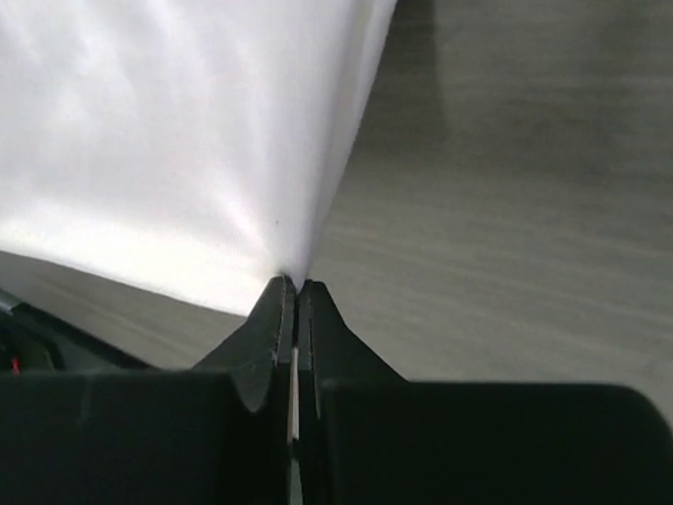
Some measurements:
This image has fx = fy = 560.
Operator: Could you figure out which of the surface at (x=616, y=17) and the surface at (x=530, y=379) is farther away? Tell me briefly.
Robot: I think the surface at (x=530, y=379).
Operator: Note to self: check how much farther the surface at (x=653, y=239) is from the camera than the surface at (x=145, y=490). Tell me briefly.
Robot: 128mm, approximately.
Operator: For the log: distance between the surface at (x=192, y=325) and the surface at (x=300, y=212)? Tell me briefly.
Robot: About 186mm, straight-line.
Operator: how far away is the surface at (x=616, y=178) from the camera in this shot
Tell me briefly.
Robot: 156mm, roughly.
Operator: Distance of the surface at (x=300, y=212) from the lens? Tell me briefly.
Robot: Depth: 159mm.
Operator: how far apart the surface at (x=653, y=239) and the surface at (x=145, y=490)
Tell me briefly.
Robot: Roughly 162mm.
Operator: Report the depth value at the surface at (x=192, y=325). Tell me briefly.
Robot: 321mm from the camera.
